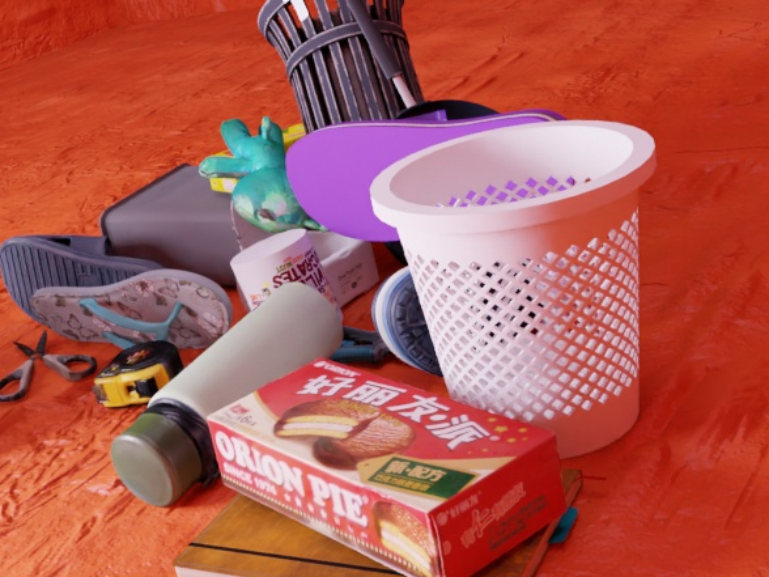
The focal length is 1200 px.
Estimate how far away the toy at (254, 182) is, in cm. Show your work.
Edge pixels: (223, 122), (325, 230)
True size across the line of sight ≈ 14.5 cm
Apparent size = √((325 − 223)² + (230 − 122)²) = 149 px
Depth = focal length × true size ÷ apparent size = 1200 × 14.5 ÷ 149 = 116.8 cm
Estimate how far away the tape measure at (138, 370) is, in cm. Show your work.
Edge pixels: (102, 405), (169, 341)
True size across the line of sight ≈ 8.4 cm
Apparent size = √((169 − 102)² + (405 − 341)²) = 93 px
Depth = focal length × true size ÷ apparent size = 1200 × 8.4 ÷ 93 = 108.4 cm
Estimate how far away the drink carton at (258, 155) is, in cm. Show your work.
Edge pixels: (200, 175), (302, 125)
True size across the line of sight ≈ 12.6 cm
Apparent size = √((302 − 200)² + (175 − 125)²) = 114 px
Depth = focal length × true size ÷ apparent size = 1200 × 12.6 ÷ 114 = 132.6 cm
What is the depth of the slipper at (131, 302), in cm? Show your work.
Edge pixels: (31, 297), (232, 312)
True size across the line of sight ≈ 19.8 cm
Apparent size = √((232 − 31)² + (312 − 297)²) = 202 px
Depth = focal length × true size ÷ apparent size = 1200 × 19.8 ÷ 202 = 117.6 cm
